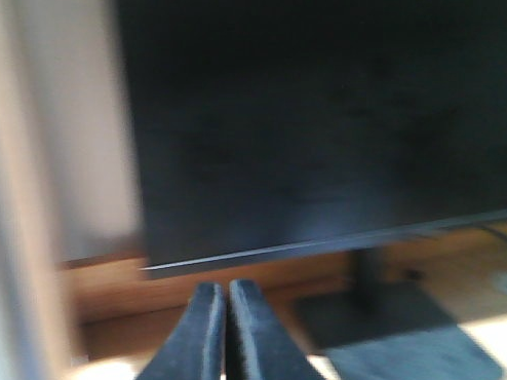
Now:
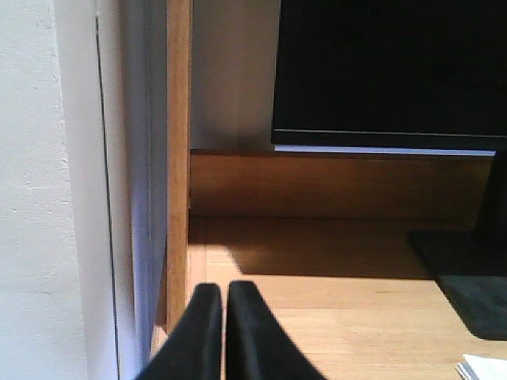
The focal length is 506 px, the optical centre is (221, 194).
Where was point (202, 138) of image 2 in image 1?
[79, 245]
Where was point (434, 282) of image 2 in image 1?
[321, 359]
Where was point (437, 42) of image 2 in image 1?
[280, 167]
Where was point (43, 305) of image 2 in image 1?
out of view
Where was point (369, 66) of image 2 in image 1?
[223, 196]
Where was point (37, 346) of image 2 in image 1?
out of view
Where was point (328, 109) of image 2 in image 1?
[192, 240]
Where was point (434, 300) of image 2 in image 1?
out of view
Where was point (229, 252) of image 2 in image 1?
[123, 366]
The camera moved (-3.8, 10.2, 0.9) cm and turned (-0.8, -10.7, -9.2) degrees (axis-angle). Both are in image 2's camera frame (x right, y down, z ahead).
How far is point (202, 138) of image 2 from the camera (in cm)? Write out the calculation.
Match in image 1: (79, 245)
Lens distortion: small
Without the rotation = (79, 245) rotated by (0.8, 10.7, 9.2) degrees = (171, 221)
Shift in y = 221 - 138 = 83 px
Pixels from centre = 221 - 194 = 27 px
Depth = (focal length × move down - pixels from centre × move ahead) / shift = (506 × 10.2 - 27 × 0.9) / 83 = (5161.2 - 24.3) / 83 = 5136.9 / 83 = 61.9 cm
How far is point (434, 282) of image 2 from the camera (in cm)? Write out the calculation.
Match in image 1: (321, 359)
Lens distortion: small
Without the rotation = (321, 359) rotated by (0.8, 10.7, 9.2) degrees = (394, 382)
Shift in y = 382 - 282 = 100 px
Pixels from centre = 382 - 194 = 188 px
Depth = (focal length × move down - pixels from centre × move ahead) / shift = (506 × 10.2 - 188 × 0.9) / 100 = (5161.2 - 169.2) / 100 = 4992 / 100 = 49.9 cm
